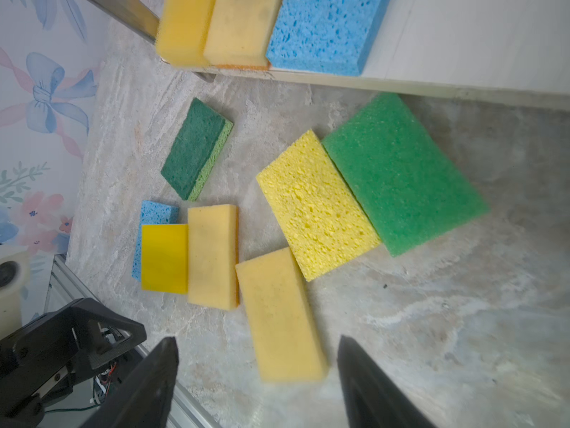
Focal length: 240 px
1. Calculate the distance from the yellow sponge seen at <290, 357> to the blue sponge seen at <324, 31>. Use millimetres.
260 mm.
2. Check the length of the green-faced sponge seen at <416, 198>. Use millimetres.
114 mm.
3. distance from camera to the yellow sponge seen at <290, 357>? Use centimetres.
23.4 cm.
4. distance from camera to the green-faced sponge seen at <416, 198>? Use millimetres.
186 mm.
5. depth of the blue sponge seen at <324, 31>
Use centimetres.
16.8 cm.
